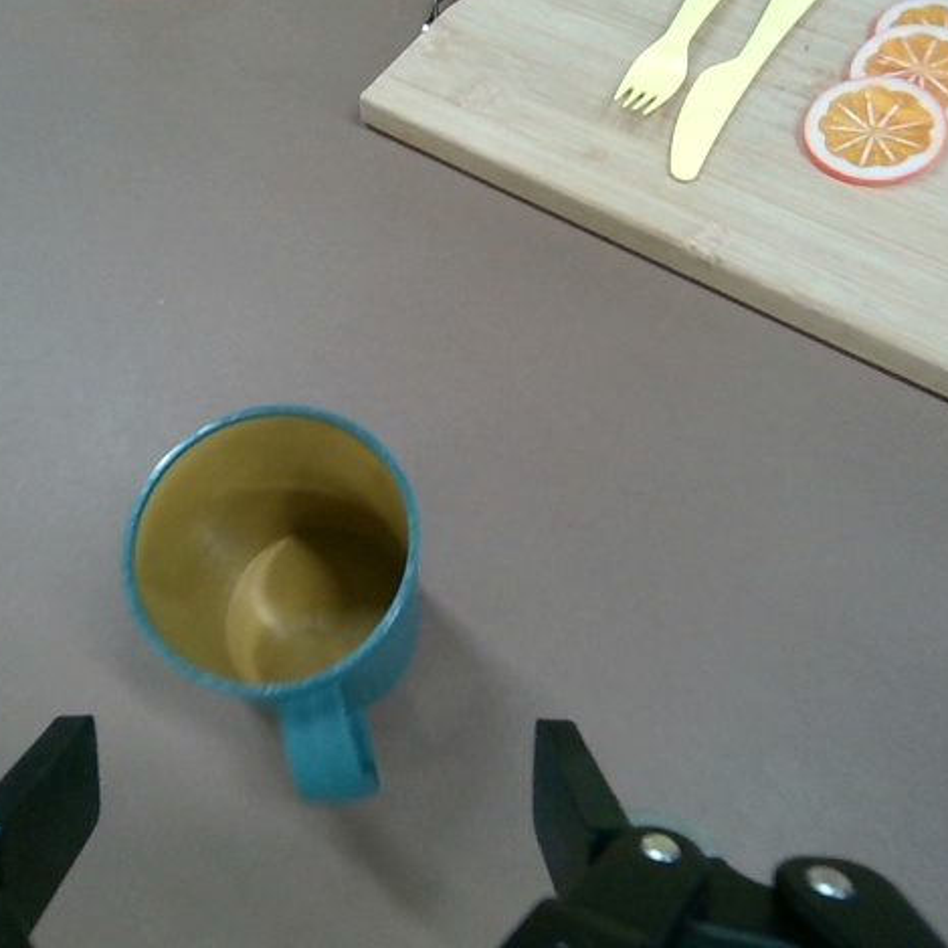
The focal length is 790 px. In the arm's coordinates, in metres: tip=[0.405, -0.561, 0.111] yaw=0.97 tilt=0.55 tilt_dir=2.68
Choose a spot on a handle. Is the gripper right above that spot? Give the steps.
Handle: at (324, 730)
Going straight down, the gripper lands at: (340, 783)
Offset right in the image ≈ -0.003 m
Offset up in the image ≈ 0.012 m
Image right, in the arm's axes = (cos(yaw), sin(yaw)) = (cos(0.97), sin(0.97)) = (0.565, 0.825)
Image up, in the arm's axes = (-sin(yaw), cos(yaw)) = (-0.825, 0.565)
Move = offset right × image right + offset up × image up = -0.003 × (0.565, 0.825) + 0.012 × (-0.825, 0.565) = (-0.012, 0.004) m
New position = tip + move = (0.405, -0.561) + (-0.012, 0.004) = (0.393, -0.557) m
Length of the move = √((-0.012)² + 0.004²) = 0.013 m
Lined up (within 0.02 m)? 0.013 < 0.02, so yes
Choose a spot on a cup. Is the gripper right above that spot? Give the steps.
Cup: at (273, 528)
Going straight down, the gripper lands at: (340, 783)
Offset right in the image ≈ -0.033 m
Offset up in the image ≈ 0.097 m
Image right, in the arm's axes = (cos(yaw), sin(yaw)) = (cos(0.97), sin(0.97)) = (0.565, 0.825)
Image up, in the arm's axes = (-sin(yaw), cos(yaw)) = (-0.825, 0.565)
Move = offset right × image right + offset up × image up = -0.033 × (0.565, 0.825) + 0.097 × (-0.825, 0.565) = (-0.099, 0.028) m
New position = tip + move = (0.405, -0.561) + (-0.099, 0.028) = (0.306, -0.533) m
Length of the move = √((-0.099)² + 0.028²) = 0.103 m
Lined up (within 0.02 m)? 0.103 ≥ 0.02, so no
